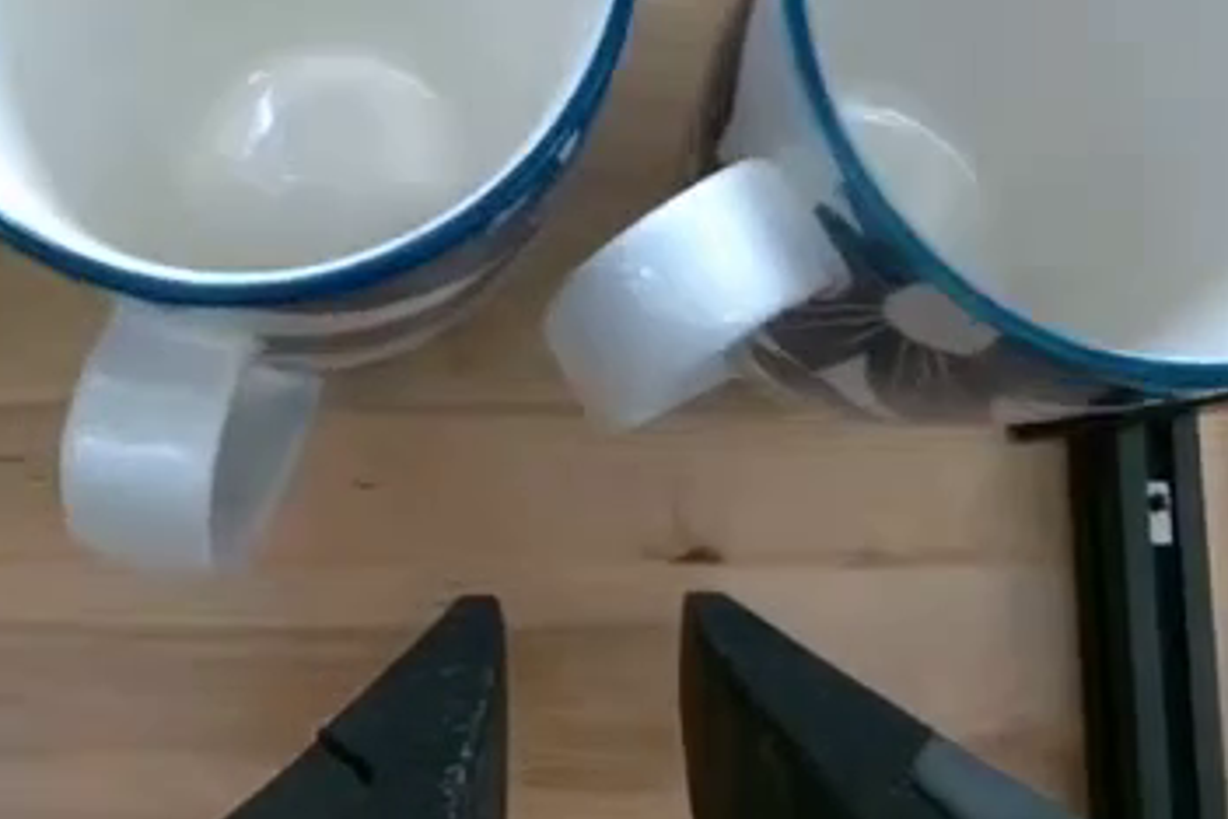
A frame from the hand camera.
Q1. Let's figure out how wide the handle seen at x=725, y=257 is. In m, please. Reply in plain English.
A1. I'd estimate 0.017 meters.

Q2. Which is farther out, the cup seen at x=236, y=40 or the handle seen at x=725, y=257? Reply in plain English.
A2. It's the cup.

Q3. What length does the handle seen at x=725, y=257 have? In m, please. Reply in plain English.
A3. I'd say 0.034 meters.

